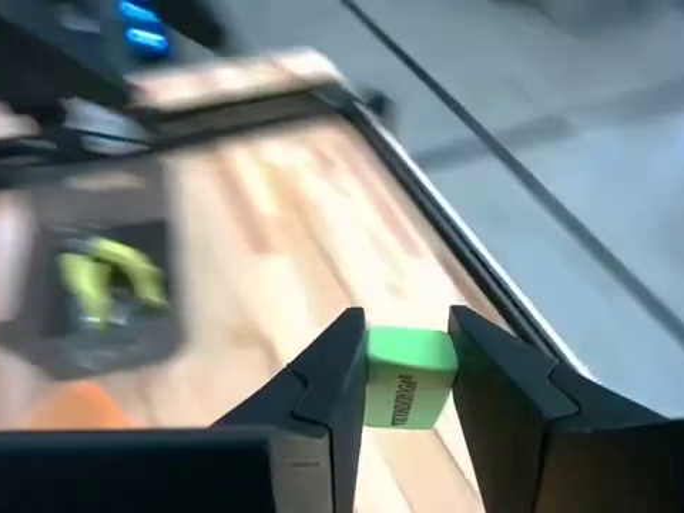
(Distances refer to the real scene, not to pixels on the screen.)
Prompt: How far would I have to move to get from pixel (681, 133) to pixel (546, 93) in a straight line?
Response: 0.71 meters

Prompt: Based on this photo, what's the distance between pixel (526, 109) and pixel (542, 126)?
Response: 0.14 meters

Prompt: In this picture, how far from the camera is pixel (14, 372)?
Response: 0.42 meters

Prompt: Quick one: depth of pixel (433, 158)?
Response: 1.97 meters

